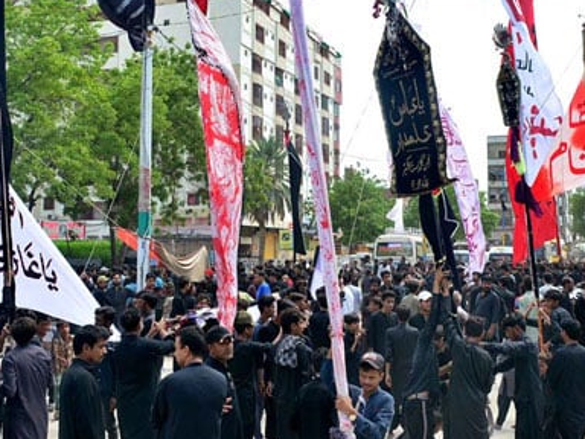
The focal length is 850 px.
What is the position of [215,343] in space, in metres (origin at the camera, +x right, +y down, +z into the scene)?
(-0.57, 0.92, 6.29)

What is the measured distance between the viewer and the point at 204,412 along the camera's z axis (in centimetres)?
519

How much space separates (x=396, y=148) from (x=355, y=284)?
15.4m

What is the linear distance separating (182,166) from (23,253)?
91.5 feet

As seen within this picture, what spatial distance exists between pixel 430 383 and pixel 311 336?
2.70 meters

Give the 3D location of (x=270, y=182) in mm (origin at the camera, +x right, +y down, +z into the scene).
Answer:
(-1231, -2094, 47510)

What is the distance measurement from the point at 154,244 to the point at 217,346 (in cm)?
1076

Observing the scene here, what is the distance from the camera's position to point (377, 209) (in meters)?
69.9

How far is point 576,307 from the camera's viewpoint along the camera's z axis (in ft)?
47.2

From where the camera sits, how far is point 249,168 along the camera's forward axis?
4475 cm

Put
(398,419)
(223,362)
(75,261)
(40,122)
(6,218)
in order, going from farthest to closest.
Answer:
(75,261) → (40,122) → (398,419) → (6,218) → (223,362)

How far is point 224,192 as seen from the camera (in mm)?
8811

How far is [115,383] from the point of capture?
8.01 metres

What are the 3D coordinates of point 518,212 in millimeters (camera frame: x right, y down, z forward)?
(3879, -117, 14401)

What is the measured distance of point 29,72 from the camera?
26.5 m

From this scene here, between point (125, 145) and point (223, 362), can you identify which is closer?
point (223, 362)

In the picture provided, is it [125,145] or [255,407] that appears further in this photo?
[125,145]

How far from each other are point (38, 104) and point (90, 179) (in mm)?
2940

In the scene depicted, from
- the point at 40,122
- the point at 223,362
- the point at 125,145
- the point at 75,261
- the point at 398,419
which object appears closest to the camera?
the point at 223,362

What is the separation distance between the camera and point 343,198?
66027mm

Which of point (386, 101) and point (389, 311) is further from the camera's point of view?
point (389, 311)

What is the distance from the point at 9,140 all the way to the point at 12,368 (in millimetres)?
2656

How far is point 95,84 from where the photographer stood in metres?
28.6
